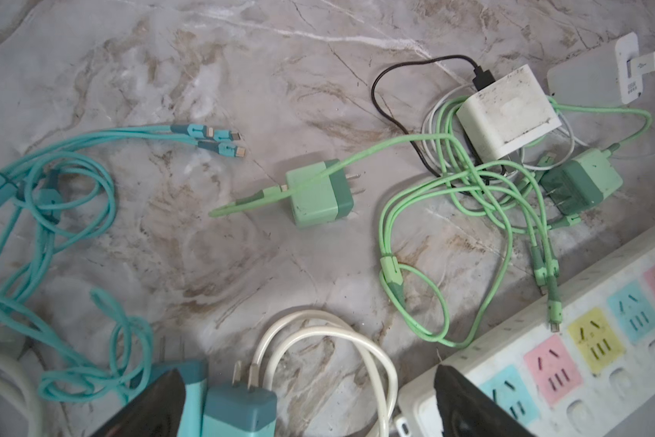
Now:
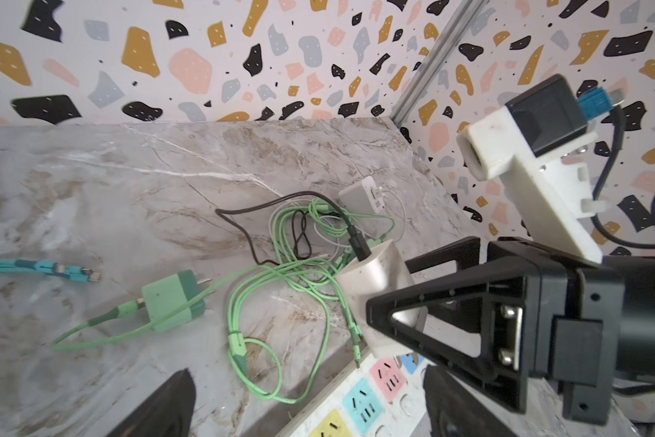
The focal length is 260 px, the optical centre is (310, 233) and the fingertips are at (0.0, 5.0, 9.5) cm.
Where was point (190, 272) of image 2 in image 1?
[339, 163]
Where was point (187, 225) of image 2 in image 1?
[331, 106]
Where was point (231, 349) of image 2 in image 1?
[386, 274]
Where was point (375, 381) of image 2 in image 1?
[574, 342]
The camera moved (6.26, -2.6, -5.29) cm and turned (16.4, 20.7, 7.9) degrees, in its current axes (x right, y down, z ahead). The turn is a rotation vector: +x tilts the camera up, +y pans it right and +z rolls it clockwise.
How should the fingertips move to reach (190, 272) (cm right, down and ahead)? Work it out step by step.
In image 1: (339, 163)
Lens distortion: small
Without the rotation = (339, 163) rotated by (-16.4, -20.7, -7.9) degrees = (239, 242)
Disparity in x = 239 - 190 = 49 px
Pixels from centre = 239 - 310 = -71 px
Depth = (focal length * move right - pixels from centre * move ahead) / disparity = (260 * 6.26 - (-71) * (-5.29)) / 49 = (1627.6 - 375.59) / 49 = 1252.01 / 49 = 25.6 cm
Right of the camera ≈ -11.7 cm
Down from the camera ≈ 3.5 cm
Offset = (right, down, depth) - fingertips = (-11.7, 3.5, 25.6) - (0.0, 5.0, 9.5) = (-11.7, -1.5, 16.1) cm
Between the fingers? no
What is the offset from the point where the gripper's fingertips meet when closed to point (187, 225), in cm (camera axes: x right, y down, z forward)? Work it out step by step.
In image 1: (331, 106)
Lens distortion: small
Without the rotation = (331, 106) rotated by (-16.4, -20.7, -7.9) degrees = (225, 191)
Disparity in x = 225 - 187 = 38 px
Pixels from centre = 225 - 310 = -85 px
Depth = (focal length * move right - pixels from centre * move ahead) / disparity = (260 * 6.26 - (-85) * (-5.29)) / 38 = (1627.6 - 449.65) / 38 = 1177.95 / 38 = 31.0 cm
Right of the camera ≈ -14.6 cm
Down from the camera ≈ -0.8 cm
Offset = (right, down, depth) - fingertips = (-14.6, -0.8, 31.0) - (0.0, 5.0, 9.5) = (-14.6, -5.8, 21.5) cm
Between the fingers? no
